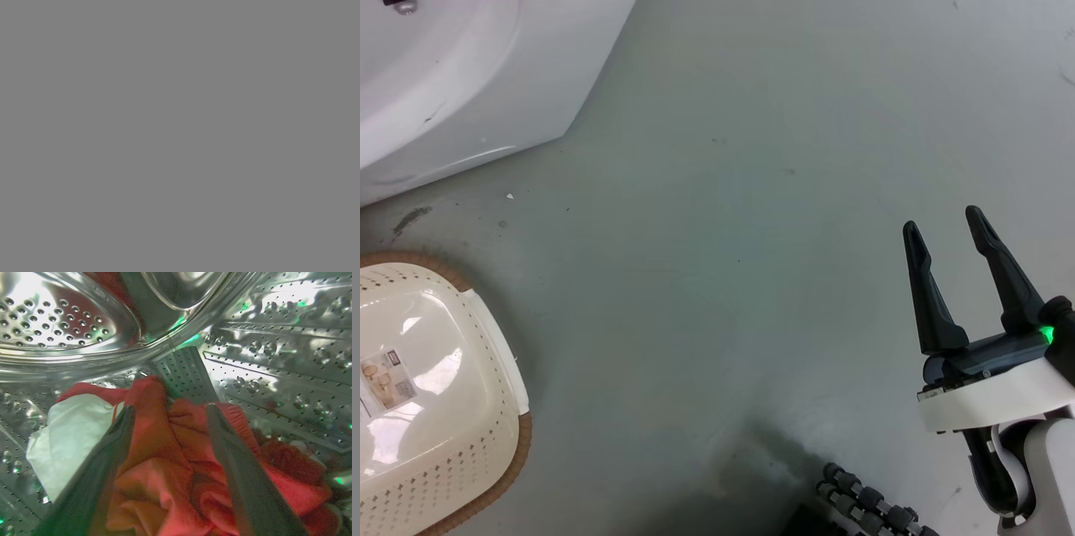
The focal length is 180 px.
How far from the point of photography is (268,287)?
218 millimetres

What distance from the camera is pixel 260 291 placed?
225mm

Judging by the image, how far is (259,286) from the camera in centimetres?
22.5

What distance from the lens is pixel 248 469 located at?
68 mm
